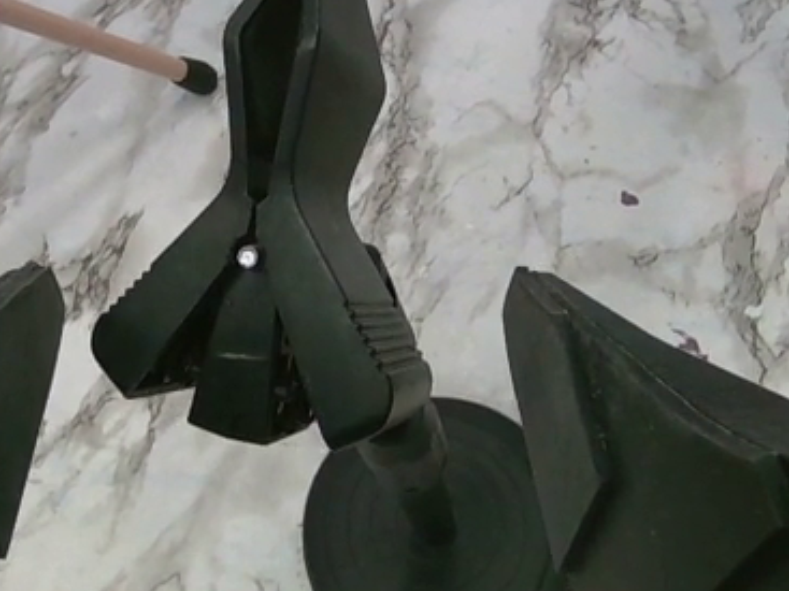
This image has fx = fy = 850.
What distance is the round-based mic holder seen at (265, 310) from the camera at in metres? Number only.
0.129

